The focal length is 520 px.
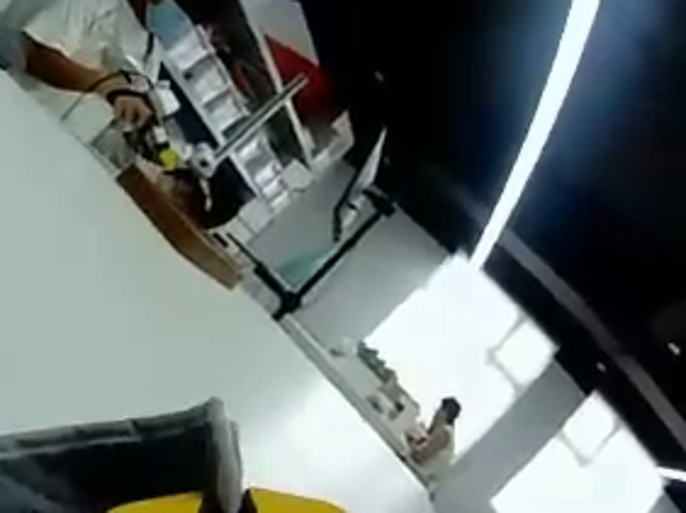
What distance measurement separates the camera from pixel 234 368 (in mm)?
542

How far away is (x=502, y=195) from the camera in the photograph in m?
3.878

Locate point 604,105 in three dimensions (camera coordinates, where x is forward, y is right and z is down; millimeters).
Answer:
(2704, 1606, -866)

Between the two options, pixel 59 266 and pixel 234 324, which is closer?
pixel 59 266

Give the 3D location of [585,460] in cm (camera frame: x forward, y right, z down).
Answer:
(528.8, 299.2, 230.8)

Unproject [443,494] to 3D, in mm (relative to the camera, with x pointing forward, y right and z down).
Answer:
(5214, 1231, 2573)

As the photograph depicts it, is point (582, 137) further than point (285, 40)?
No

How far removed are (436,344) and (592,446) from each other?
2.367 m

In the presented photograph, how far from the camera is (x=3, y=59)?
1113 millimetres

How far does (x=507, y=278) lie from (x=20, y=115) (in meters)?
5.537

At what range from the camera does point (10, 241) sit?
259 millimetres

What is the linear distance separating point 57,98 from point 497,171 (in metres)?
3.737

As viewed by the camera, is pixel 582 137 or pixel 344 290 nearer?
pixel 582 137

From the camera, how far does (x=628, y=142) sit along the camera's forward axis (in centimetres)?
277.7

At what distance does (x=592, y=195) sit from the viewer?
347.6cm

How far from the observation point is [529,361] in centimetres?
561.5

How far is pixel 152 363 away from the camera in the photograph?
0.323 meters

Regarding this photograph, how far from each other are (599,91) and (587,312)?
2624mm

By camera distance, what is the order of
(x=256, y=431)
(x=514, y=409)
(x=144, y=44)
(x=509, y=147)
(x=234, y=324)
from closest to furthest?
(x=256, y=431) < (x=234, y=324) < (x=144, y=44) < (x=509, y=147) < (x=514, y=409)

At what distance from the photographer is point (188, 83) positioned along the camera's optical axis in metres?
2.790

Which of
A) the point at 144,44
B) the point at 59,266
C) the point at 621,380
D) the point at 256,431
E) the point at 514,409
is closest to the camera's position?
the point at 59,266

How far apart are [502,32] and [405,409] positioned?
252.7 cm

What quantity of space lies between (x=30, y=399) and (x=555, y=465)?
622.5cm
